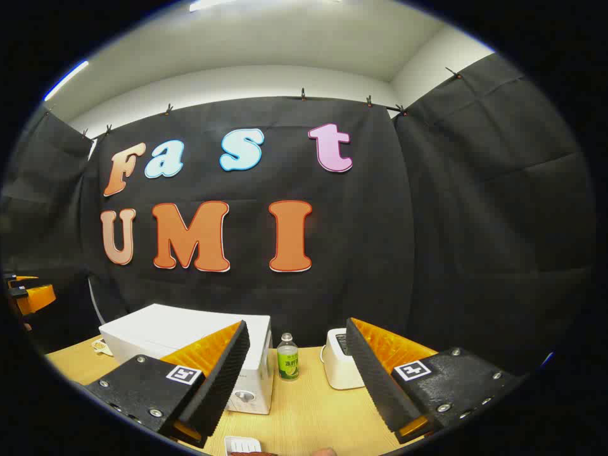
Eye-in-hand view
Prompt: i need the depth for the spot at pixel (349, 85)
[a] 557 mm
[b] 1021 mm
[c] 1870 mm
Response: b

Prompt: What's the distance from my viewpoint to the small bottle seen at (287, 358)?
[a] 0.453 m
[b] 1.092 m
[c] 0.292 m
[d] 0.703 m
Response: a

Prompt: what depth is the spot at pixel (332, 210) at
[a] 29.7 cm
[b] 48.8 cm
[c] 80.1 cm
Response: c

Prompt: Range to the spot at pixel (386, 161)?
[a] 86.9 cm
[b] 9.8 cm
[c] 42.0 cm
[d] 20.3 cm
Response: a

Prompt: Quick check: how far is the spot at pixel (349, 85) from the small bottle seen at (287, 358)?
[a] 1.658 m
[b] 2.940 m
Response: a

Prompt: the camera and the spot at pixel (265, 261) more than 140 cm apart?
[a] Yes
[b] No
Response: b

